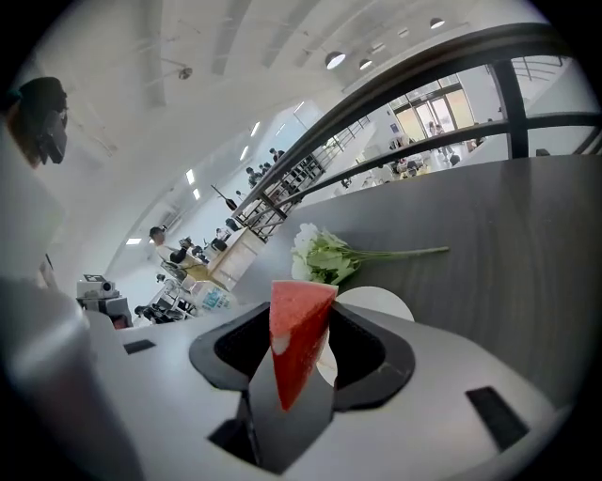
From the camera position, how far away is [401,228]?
0.248m

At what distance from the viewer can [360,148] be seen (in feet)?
14.067

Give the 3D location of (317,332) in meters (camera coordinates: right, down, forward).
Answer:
(0.010, 0.063, 0.084)

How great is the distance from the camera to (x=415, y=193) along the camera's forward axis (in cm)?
27.3

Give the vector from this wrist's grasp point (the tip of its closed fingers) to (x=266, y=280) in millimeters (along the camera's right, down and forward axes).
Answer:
(-117, 103, 375)

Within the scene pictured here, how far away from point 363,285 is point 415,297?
8.7 centimetres

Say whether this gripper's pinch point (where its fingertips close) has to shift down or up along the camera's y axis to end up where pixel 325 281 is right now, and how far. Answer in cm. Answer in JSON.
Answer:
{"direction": "down", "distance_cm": 4.0}

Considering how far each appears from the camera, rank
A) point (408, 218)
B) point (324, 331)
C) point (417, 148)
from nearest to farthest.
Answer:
point (324, 331), point (408, 218), point (417, 148)

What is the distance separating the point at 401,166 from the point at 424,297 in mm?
6701

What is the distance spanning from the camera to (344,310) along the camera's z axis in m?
0.080

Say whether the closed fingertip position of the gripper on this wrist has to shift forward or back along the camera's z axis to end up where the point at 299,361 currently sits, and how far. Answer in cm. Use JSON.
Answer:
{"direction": "back", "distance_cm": 3.3}

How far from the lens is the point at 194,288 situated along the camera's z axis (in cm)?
25.7

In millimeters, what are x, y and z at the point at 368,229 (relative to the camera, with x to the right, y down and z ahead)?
(153, -15, 312)

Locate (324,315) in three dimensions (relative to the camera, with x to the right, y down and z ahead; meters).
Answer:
(0.014, 0.052, 0.086)

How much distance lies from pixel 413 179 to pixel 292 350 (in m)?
0.433

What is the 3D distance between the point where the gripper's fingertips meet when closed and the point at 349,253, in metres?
0.176

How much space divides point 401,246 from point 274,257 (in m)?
0.451

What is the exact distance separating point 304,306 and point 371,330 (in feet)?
0.133

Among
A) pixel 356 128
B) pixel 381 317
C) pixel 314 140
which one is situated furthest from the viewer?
pixel 356 128

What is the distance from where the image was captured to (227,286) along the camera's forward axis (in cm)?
173.8

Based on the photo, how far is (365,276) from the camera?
238 millimetres

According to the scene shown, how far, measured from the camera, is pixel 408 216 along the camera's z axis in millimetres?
250

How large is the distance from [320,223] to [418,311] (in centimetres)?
39.4

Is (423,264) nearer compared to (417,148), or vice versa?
(423,264)

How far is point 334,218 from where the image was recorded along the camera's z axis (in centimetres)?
45.3

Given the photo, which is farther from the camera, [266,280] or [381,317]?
[266,280]

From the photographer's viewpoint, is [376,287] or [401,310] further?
[376,287]
